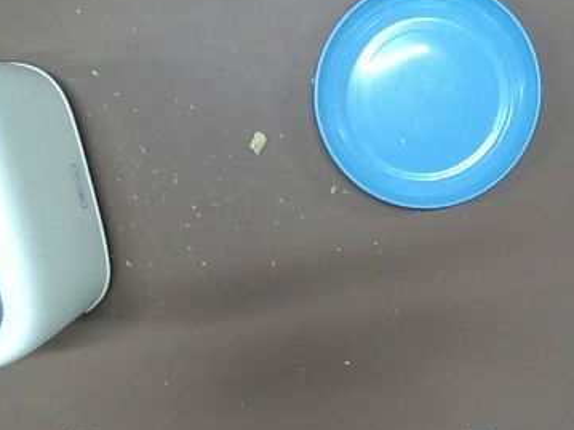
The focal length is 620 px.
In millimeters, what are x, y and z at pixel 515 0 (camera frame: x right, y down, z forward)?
(204, -192, 540)

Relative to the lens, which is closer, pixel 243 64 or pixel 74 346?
pixel 243 64

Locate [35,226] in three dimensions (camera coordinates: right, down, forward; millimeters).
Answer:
(-176, 8, 445)

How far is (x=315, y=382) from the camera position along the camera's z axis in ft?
1.966

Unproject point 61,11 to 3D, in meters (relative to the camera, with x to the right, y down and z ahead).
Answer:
(-0.199, -0.180, 0.557)

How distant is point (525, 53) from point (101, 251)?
16.21 inches

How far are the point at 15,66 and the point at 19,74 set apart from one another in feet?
0.067

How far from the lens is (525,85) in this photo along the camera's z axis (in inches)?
21.02

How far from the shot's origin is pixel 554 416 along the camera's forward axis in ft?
1.951

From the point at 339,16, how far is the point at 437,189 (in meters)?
0.177

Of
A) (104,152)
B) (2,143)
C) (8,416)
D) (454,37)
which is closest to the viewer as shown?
(2,143)

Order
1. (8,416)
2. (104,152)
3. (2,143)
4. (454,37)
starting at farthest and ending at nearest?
(8,416), (104,152), (454,37), (2,143)

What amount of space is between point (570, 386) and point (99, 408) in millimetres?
459

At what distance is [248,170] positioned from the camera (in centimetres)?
57.2

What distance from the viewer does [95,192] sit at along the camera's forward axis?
56.7 centimetres

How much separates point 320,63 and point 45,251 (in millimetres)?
269

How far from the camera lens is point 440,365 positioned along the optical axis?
59.2 cm

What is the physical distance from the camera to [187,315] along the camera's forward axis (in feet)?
1.950

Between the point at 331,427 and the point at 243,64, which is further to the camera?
the point at 331,427

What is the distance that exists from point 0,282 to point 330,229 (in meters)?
0.279

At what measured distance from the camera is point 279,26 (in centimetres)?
55.1

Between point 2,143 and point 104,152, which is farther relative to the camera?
point 104,152

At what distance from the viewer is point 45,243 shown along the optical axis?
1.489 ft
